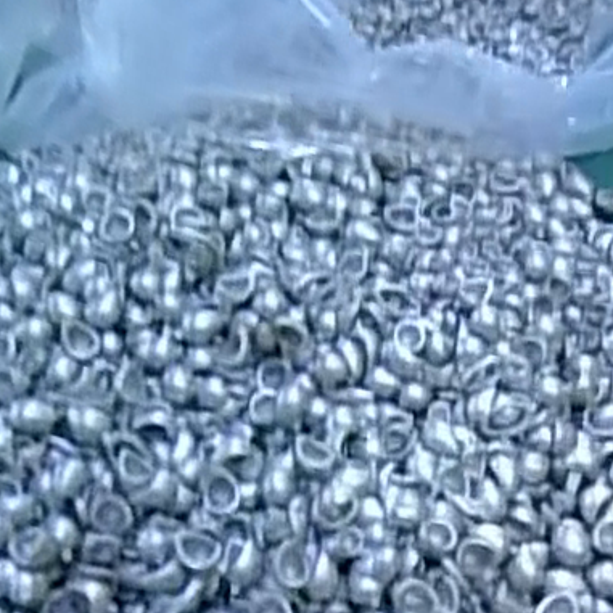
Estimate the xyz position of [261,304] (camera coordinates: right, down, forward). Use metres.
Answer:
(-0.013, -0.001, 0.345)

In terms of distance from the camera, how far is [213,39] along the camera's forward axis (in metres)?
0.486

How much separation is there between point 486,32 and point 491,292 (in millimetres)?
155

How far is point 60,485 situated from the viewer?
311mm

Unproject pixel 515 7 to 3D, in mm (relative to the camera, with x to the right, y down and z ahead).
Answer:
(92, -132, 477)

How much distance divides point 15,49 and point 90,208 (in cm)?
16.5

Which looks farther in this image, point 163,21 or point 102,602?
point 163,21

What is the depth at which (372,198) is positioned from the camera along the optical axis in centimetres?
38.6

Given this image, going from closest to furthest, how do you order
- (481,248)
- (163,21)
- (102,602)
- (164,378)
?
(102,602) → (164,378) → (481,248) → (163,21)

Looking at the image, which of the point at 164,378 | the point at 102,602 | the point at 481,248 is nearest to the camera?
the point at 102,602

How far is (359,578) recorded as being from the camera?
29.8 cm

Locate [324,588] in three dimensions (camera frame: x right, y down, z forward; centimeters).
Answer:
(0.5, 7.5, 29.9)

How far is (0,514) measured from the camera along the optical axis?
30.1cm

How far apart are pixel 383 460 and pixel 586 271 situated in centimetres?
11.3

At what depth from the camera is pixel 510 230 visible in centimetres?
38.4

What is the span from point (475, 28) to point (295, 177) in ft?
0.444

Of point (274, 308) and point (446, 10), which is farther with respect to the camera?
point (446, 10)

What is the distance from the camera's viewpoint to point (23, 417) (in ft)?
1.041

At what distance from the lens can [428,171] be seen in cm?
40.7

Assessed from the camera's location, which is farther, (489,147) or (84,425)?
(489,147)

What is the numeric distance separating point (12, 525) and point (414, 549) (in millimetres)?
105

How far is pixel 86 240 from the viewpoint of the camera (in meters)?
0.366

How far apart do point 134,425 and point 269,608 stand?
6.7cm
